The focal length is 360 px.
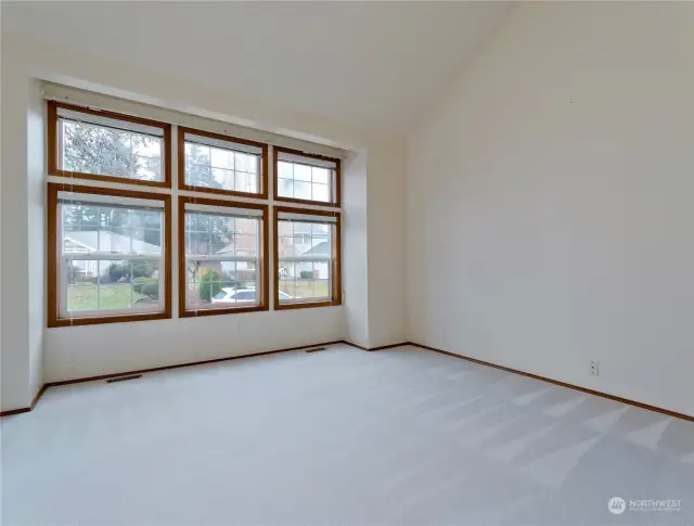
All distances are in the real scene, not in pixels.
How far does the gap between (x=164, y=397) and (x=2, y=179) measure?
2038 millimetres

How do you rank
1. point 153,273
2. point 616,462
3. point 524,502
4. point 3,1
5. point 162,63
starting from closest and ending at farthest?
point 524,502 → point 616,462 → point 3,1 → point 162,63 → point 153,273

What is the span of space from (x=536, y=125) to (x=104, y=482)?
4.26m

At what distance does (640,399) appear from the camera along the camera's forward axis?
2809 millimetres

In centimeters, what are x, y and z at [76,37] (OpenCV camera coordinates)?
(-209, -174, 277)

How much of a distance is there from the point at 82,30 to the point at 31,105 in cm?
72

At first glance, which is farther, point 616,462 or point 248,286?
point 248,286

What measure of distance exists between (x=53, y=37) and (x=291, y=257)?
298 cm

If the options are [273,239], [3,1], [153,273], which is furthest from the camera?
[273,239]

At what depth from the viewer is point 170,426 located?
8.07 ft

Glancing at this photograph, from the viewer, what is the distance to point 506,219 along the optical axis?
147 inches

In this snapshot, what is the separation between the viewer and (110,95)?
325 centimetres

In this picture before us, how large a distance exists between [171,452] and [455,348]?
3206 millimetres

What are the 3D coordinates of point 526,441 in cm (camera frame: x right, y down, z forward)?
(112, 111, 223)

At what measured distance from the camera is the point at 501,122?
3781mm

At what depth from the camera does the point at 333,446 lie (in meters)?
2.20

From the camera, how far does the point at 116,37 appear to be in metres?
2.85

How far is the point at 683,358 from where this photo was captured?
8.57ft

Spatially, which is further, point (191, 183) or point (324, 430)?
point (191, 183)

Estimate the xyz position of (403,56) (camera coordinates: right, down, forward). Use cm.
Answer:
(60, -216, 375)

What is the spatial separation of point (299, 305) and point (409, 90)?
2951mm

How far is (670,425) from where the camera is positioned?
247 centimetres
